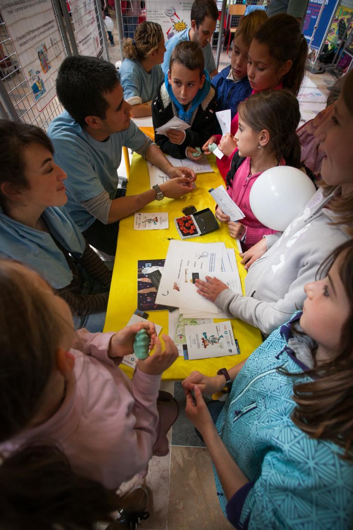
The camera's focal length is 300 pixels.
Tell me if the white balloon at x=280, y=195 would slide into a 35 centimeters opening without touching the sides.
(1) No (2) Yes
2
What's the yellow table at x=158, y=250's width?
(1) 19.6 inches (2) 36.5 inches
1
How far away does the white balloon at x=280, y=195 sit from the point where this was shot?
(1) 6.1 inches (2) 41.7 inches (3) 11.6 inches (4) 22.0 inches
2
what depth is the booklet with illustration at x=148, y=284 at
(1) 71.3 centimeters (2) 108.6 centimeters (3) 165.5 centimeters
2
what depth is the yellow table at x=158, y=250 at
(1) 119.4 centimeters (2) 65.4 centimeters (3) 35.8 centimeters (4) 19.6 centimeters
1
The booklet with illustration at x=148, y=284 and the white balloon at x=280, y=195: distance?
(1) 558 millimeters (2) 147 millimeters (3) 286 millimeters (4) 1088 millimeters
1
